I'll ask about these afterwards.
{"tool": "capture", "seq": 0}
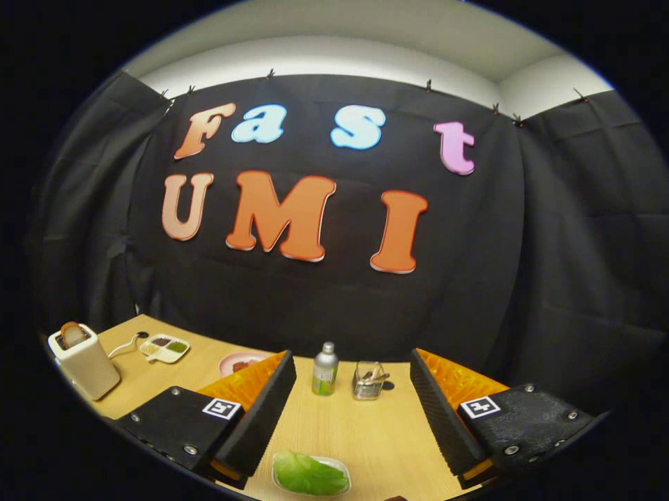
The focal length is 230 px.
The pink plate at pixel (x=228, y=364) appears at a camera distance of 502 millimeters.
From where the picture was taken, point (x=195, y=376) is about 420 millimeters away.
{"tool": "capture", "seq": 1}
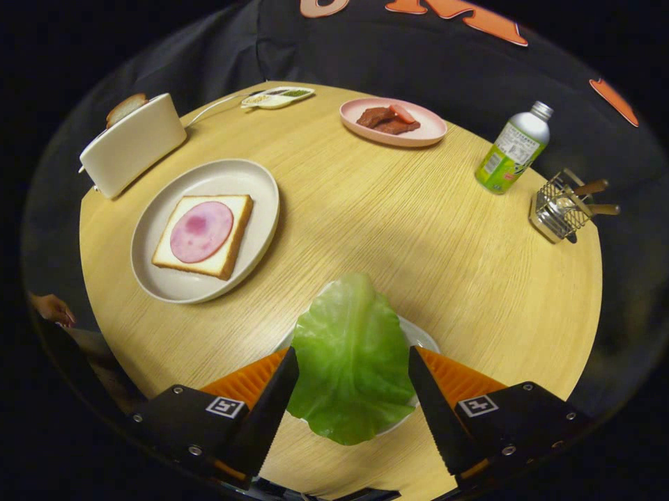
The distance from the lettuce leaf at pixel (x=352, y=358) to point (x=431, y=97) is 642 millimeters.
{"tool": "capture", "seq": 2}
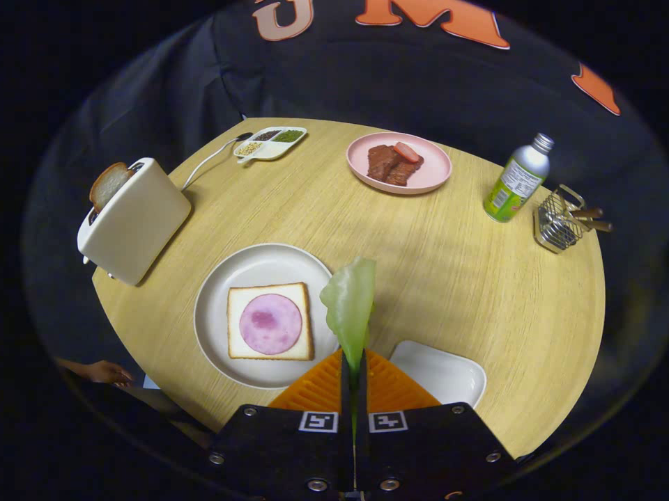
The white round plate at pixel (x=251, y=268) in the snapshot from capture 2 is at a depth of 291 millimeters.
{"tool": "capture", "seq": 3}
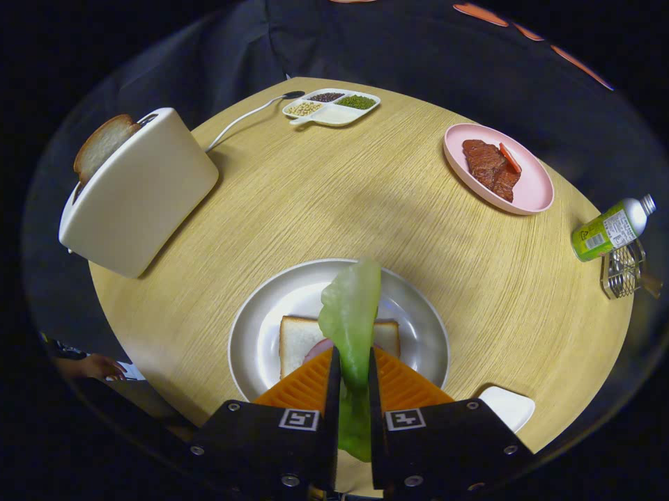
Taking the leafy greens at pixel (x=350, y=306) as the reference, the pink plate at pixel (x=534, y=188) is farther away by 96 millimeters.
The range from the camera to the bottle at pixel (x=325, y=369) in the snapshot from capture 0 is 435 millimeters.
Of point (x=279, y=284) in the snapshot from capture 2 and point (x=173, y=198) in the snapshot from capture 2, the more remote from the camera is point (x=173, y=198) in the snapshot from capture 2.
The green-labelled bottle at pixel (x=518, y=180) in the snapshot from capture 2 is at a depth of 217 millimeters.
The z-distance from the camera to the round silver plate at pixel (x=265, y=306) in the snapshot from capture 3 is 197 millimeters.
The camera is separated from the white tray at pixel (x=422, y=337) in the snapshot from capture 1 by 171 millimeters.
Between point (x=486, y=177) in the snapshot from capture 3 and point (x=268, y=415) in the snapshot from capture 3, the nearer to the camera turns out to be point (x=268, y=415) in the snapshot from capture 3.
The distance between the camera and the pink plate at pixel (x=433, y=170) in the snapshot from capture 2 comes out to 368 millimeters.
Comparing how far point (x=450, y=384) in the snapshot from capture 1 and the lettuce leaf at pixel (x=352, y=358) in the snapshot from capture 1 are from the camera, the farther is the lettuce leaf at pixel (x=352, y=358) in the snapshot from capture 1.
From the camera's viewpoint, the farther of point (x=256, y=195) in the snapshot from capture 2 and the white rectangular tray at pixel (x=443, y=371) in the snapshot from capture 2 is point (x=256, y=195) in the snapshot from capture 2.
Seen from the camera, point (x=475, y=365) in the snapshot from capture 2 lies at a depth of 192 millimeters.
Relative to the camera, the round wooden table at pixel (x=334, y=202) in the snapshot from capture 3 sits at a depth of 259 millimeters.
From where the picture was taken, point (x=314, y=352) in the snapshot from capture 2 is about 228 millimeters away.
